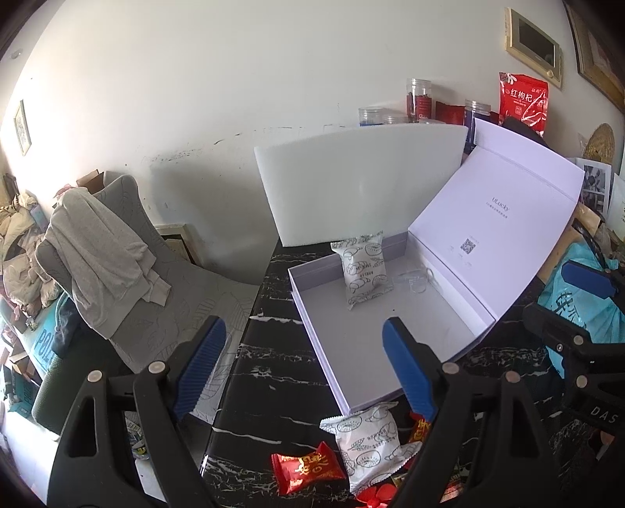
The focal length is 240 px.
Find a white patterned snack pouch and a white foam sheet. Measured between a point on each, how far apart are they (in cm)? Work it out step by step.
White patterned snack pouch: pixel (367, 281), depth ≈ 34.0 cm
White foam sheet: pixel (348, 182), depth ≈ 35.8 cm
Difference in the image plane ≈ 15.2 cm
Depth difference = 35.8 - 34.0 = 1.8 cm
Straight-line distance = √(difference in the image plane² + depth difference²) = √(15.2² + 1.8²) = 15.3 cm
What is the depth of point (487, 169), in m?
0.303
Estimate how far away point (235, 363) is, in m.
0.308
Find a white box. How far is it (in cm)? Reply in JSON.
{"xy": [508, 224], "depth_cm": 25.4}
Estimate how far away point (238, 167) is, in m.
0.642
